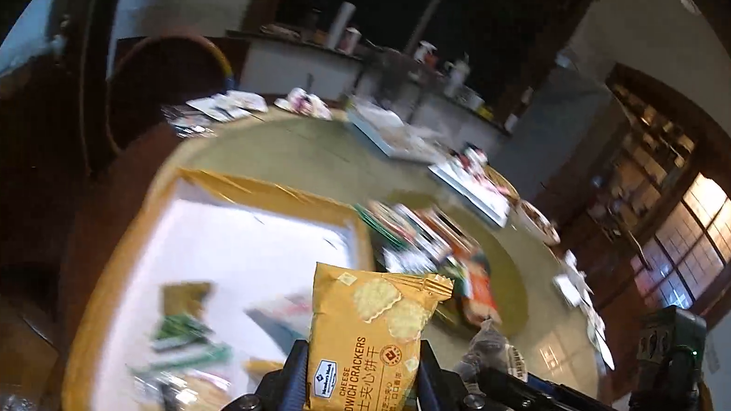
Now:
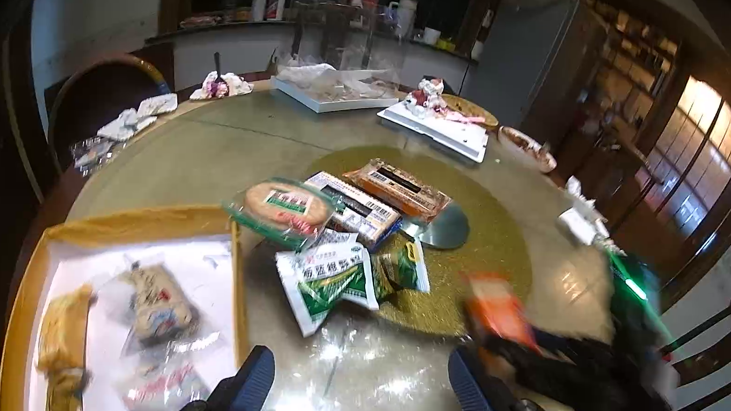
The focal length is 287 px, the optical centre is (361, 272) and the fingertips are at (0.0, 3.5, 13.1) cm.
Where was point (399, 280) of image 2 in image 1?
[454, 288]
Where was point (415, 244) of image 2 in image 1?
[464, 268]
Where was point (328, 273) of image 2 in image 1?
[416, 272]
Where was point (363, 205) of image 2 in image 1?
[429, 235]
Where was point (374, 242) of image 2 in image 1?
[437, 261]
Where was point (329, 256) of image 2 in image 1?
[415, 261]
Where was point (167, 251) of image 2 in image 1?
[289, 224]
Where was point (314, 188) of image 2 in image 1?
[401, 214]
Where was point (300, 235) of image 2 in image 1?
[402, 241]
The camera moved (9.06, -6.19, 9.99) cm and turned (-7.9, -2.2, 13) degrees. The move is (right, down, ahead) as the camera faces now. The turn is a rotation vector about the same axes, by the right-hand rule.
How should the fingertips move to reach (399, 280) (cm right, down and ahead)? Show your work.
Match in image 1: (454, 288)
Lens distortion: small
Without the rotation = (454, 288) rotated by (7.9, 2.2, -13) degrees = (464, 226)
Parallax in x = 464 − 399 = 65 px
Pixels from centre = 464 − 361 = 103 px
Depth = (focal length × move right − pixels from centre × move ahead) / parallax = (287 × 9.06 − 103 × 9.99) / 65 = (2600.22 − 1028.97) / 65 = 1571.25 / 65 = 24.2 cm
Right of the camera = (x − centre x) × depth / focal length = (399 − 361) × 24.2 / 287 = 3.2 cm
Down from the camera = (y − centre y) × depth / focal length = (280 − 272) × 24.2 / 287 = 0.7 cm
From the fingertips = (right, down, depth) − fingertips = (3.2, 0.7, 24.2) − (0.0, 3.5, 13.1) = (3.2, -2.8, 11.1) cm
Between the fingers? no
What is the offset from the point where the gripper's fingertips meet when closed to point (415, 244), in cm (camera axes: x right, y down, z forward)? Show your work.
Match in image 1: (464, 268)
Lens distortion: too large to triangulate
Estimated depth ≈ 25.0 cm
Right of the camera = (x − centre x) × depth / focal length = (415 − 361) × 25.0 / 287 = 4.7 cm
Down from the camera = (y − centre y) × depth / focal length = (244 − 272) × 25.0 / 287 = -2.4 cm
From the fingertips = (right, down, depth) − fingertips = (4.7, -2.4, 25.0) − (0.0, 3.5, 13.1) = (4.7, -5.9, 11.9) cm
Between the fingers? no
